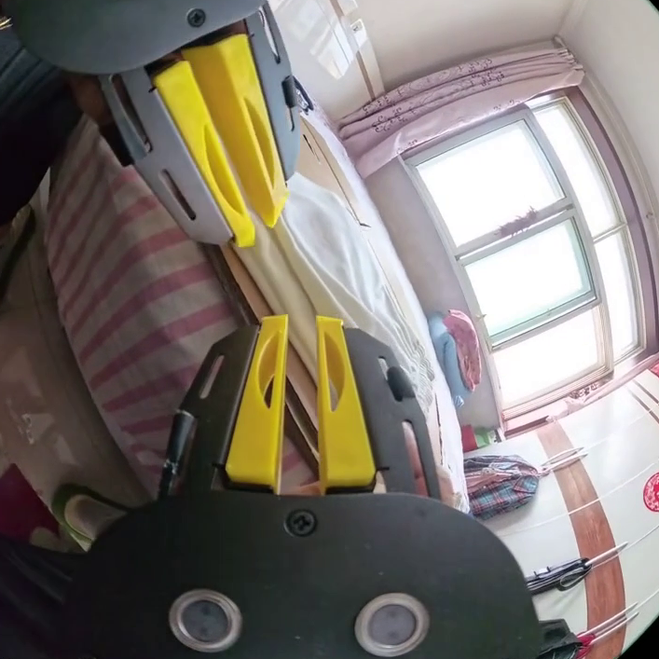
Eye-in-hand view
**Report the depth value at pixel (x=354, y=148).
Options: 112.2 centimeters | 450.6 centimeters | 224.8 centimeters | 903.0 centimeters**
224.8 centimeters

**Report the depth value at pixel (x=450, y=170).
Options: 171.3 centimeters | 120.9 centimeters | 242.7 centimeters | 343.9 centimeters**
242.7 centimeters

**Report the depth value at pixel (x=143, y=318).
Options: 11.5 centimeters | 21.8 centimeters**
21.8 centimeters

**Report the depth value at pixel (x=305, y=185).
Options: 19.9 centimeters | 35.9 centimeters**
35.9 centimeters

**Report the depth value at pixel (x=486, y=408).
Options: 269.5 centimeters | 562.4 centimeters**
269.5 centimeters

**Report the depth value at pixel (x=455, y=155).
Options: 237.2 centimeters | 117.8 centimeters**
237.2 centimeters

